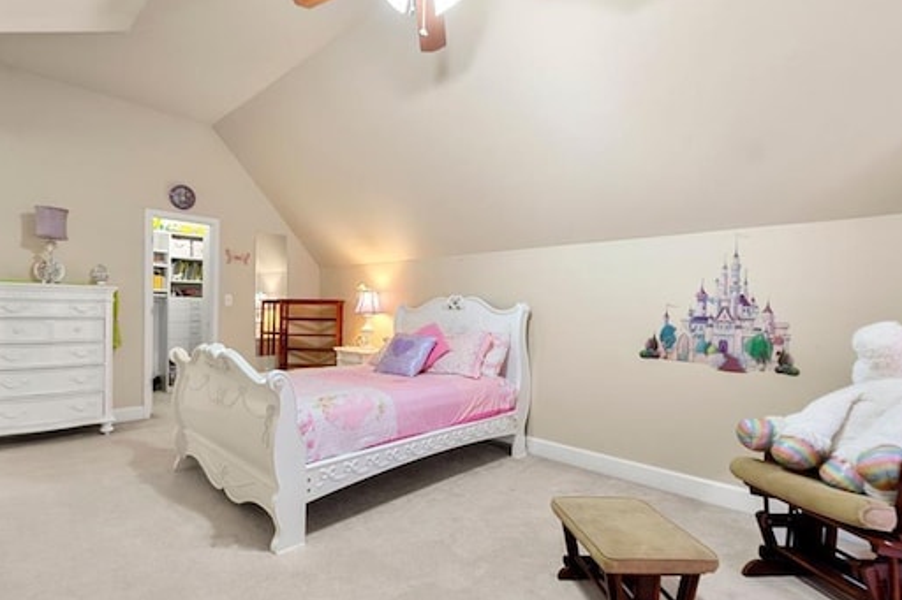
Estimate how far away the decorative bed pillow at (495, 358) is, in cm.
357.2
